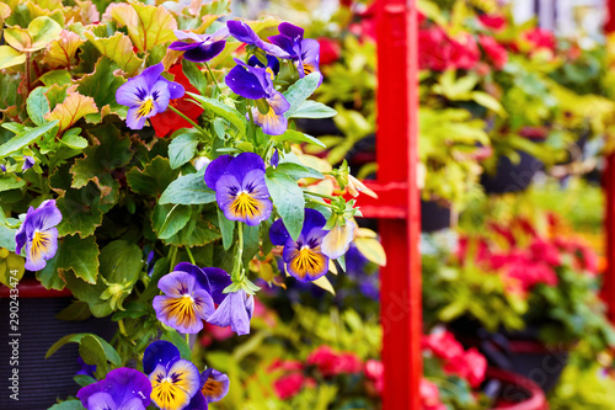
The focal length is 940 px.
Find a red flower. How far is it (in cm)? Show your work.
Location: (181, 105)
Edges: (165, 136), (187, 78)
Size in pixels = sqrt((187 - 165)^2 + (136 - 78)^2) = 62 px
Real size: about 4.1 cm
Depth = focal length * real size / size in pixels = 940 * 4.1 / 62 = 62.2 cm
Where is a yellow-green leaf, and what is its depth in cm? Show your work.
Location: (117, 51)
Edges: (85, 32), (140, 65)
Size in pixels = sqrt((140 - 85)^2 + (65 - 32)^2) = 64 px
Real size: about 4.3 cm
Depth = focal length * real size / size in pixels = 940 * 4.3 / 64 = 63.2 cm
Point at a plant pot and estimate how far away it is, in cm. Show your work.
Location: (515, 352)
Edges: (450, 325), (562, 371)
Size in pixels = sqrt((562 - 450)^2 + (371 - 325)^2) = 121 px
Real size: about 18.9 cm
Depth = focal length * real size / size in pixels = 940 * 18.9 / 121 = 146.8 cm
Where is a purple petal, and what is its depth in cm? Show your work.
Location: (233, 313)
Edges: (231, 329), (234, 292)
Size in pixels = sqrt((234 - 231)^2 + (329 - 292)^2) = 37 px
Real size: about 2.2 cm
Depth = focal length * real size / size in pixels = 940 * 2.2 / 37 = 55.9 cm
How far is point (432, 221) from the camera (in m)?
1.182
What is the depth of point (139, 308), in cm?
62.5
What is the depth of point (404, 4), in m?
0.893
